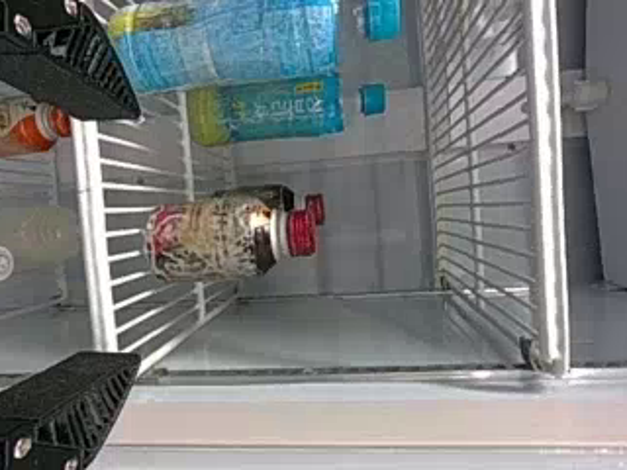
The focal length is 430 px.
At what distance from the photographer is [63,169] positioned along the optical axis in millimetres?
631

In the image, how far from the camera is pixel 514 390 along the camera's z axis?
271mm

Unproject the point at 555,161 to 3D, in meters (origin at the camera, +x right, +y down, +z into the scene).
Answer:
(0.137, -0.042, 0.245)

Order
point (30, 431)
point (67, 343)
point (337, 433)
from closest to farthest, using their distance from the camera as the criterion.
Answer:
point (30, 431) < point (337, 433) < point (67, 343)

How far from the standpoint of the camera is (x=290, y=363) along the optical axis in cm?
32.8

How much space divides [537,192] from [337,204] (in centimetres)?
36.8

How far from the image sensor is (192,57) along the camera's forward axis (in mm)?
294

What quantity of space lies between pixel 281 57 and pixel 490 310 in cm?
30.4

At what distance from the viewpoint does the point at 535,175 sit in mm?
248

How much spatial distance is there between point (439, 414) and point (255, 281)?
39.7 cm

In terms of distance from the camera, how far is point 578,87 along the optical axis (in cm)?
51.0

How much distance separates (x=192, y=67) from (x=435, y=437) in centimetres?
28.1

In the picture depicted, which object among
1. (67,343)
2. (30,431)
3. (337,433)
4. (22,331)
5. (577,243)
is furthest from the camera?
(577,243)

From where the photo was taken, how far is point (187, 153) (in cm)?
43.1

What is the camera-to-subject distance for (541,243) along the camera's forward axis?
24.9 centimetres

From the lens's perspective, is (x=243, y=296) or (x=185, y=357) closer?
(x=185, y=357)

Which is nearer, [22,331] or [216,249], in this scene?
[216,249]

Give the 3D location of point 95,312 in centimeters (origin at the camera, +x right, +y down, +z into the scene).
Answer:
(-14.4, 5.1, 27.3)

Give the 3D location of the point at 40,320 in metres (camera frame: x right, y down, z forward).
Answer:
(-0.348, 0.109, 0.523)

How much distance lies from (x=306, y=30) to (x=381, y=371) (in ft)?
0.787

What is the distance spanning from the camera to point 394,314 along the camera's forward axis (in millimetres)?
474

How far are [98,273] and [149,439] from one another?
0.359 feet

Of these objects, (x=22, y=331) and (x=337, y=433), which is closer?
(x=337, y=433)
